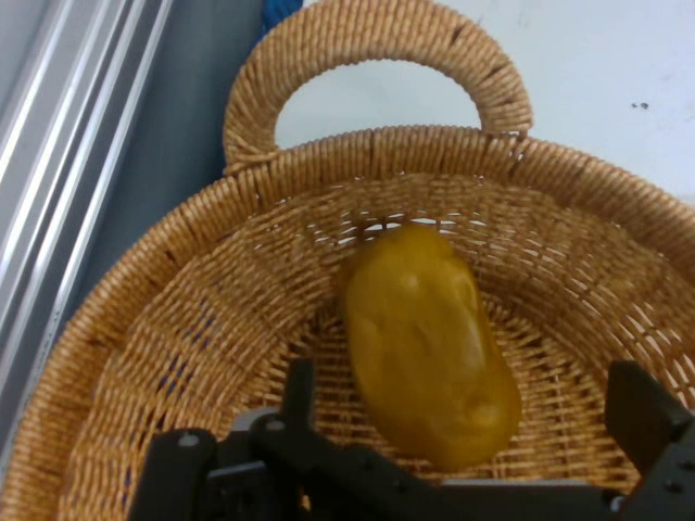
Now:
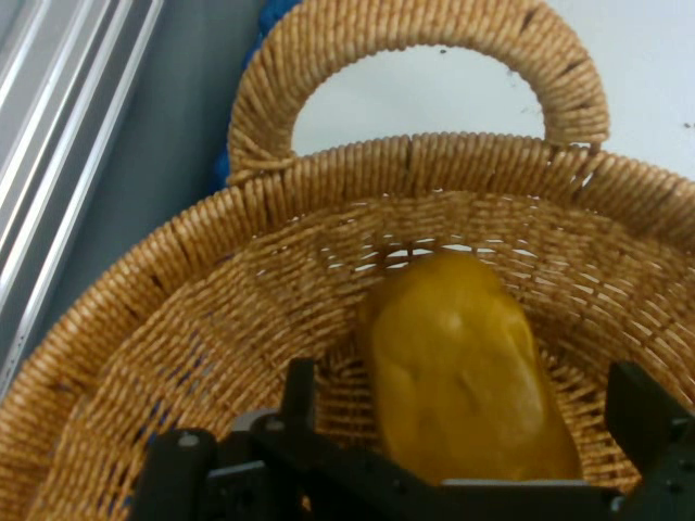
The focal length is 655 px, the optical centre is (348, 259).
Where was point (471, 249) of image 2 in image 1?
[435, 221]
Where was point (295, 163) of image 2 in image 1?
[279, 155]
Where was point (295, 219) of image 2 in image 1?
[283, 201]
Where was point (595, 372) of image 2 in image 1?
[541, 322]
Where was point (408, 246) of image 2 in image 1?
[382, 221]
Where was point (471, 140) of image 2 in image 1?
[422, 132]
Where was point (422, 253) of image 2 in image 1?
[394, 226]
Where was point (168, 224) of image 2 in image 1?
[177, 208]
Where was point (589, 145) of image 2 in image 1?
[517, 133]
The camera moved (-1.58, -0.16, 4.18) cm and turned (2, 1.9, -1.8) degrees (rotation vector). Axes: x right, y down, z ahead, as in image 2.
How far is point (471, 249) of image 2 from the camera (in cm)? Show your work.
Same point in image 1: (435, 221)
Lens distortion: small
Without the rotation = (435, 221) rotated by (-2, -1.9, 1.8) degrees = (414, 246)
Parallax in x = 414 - 471 = -57 px
Pixels from centre = 414 - 348 = 66 px
Depth = (focal length * move right - pixels from centre * move ahead) / parallax = (655 * (-1.58) - 66 * 4.18) / (-57) = (-1034.9 - 275.88) / (-57) = -1310.78 / (-57) = 23.0 cm
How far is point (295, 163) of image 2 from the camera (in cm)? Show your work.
Same point in image 1: (279, 155)
Lens distortion: small
Without the rotation = (279, 155) rotated by (-2, -1.9, 1.8) degrees = (260, 176)
Parallax in x = 260 - 295 = -35 px
Pixels from centre = 260 - 348 = -88 px
Depth = (focal length * move right - pixels from centre * move ahead) / parallax = (655 * (-1.58) - (-88) * 4.18) / (-35) = (-1034.9 - (-367.84)) / (-35) = -667.06 / (-35) = 19.1 cm
